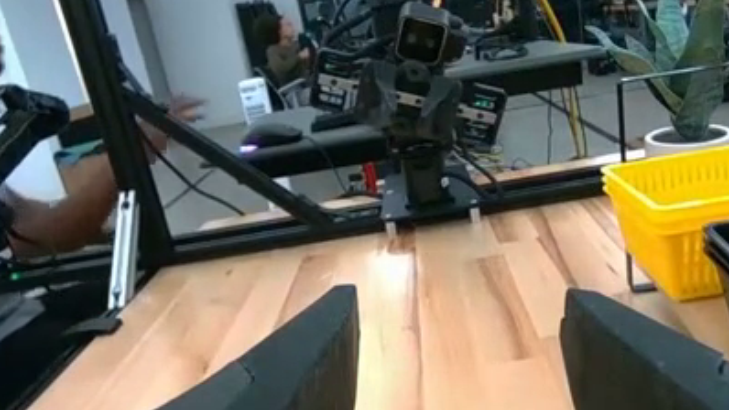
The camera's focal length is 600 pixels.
- Along the viewing direction, how far away is the surface at <261, 193>? Say it as you would aloud.
- seventy-nine centimetres
- Distance of the surface at <572, 269> from the lens? Say it as you would aloud.
- fifty-six centimetres
- Tell me which of the surface at <526, 57> and the surface at <97, 70> is more distant from the lens.
- the surface at <526, 57>
- In this picture, how far from the camera is the surface at <700, 269>? Say it as you would aloud.
- forty-four centimetres
- How far into the scene is the surface at <138, 10>, counting from the camera? Say it as you would aloud.
- four hundred fifty-nine centimetres
- How far is the surface at <72, 271> from me, looking through this camera? Say it as you would aloud.
- eighty-two centimetres
